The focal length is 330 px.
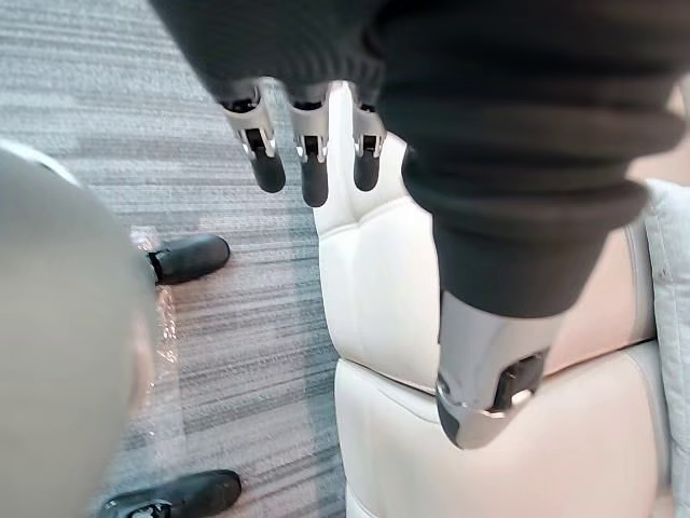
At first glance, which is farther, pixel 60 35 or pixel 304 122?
pixel 60 35

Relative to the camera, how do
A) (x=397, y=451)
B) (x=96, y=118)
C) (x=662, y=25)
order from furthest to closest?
(x=96, y=118) → (x=397, y=451) → (x=662, y=25)

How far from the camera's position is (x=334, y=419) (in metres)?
0.628

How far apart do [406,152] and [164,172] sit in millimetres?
604

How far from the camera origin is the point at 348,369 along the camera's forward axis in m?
0.526

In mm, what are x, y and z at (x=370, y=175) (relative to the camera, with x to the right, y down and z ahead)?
(10, -50, 177)

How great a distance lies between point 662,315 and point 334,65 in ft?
1.819

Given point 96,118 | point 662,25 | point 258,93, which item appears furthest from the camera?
point 96,118

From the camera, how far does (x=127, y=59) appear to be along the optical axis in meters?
0.546

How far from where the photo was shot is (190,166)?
0.567 metres

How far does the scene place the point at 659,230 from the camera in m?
0.404

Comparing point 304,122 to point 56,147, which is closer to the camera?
point 304,122

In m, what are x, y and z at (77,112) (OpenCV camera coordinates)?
(-0.433, -0.243, 0.510)

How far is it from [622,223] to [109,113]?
68.9cm

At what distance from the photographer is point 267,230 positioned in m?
0.611

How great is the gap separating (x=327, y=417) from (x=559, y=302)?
0.633m

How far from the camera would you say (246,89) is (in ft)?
0.309

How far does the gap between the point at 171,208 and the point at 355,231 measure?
324 mm

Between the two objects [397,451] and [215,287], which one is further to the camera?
[215,287]

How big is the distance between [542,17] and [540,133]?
1.4cm

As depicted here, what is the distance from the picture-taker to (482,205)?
5.5 centimetres

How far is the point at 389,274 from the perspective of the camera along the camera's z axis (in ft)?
1.266

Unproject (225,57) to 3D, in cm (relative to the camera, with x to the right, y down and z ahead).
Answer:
(-2.6, -4.3, 6.7)
